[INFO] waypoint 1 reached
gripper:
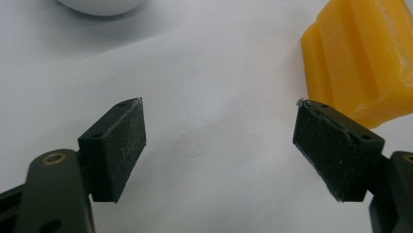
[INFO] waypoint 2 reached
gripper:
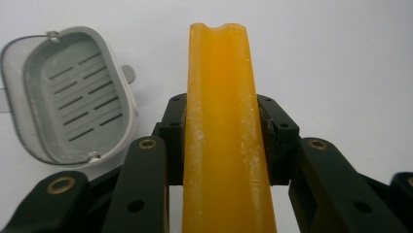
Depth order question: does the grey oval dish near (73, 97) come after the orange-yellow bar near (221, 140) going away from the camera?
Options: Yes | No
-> Yes
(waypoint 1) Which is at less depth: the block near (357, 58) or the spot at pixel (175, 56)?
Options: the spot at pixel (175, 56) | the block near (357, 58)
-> the block near (357, 58)
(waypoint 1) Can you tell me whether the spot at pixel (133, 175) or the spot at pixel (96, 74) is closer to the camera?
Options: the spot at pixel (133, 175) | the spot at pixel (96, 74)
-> the spot at pixel (133, 175)
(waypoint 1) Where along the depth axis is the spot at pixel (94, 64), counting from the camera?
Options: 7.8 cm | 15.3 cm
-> 15.3 cm
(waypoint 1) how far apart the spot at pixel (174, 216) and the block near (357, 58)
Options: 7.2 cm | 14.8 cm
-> 14.8 cm
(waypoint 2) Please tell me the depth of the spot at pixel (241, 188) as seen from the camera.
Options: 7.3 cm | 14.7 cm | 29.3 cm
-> 7.3 cm
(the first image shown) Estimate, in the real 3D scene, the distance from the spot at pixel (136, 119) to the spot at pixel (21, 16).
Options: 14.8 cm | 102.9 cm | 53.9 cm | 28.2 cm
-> 14.8 cm
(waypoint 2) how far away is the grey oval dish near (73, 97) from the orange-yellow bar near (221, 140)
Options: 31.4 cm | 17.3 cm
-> 17.3 cm
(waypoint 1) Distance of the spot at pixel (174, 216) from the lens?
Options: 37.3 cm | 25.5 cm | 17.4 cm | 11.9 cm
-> 11.9 cm
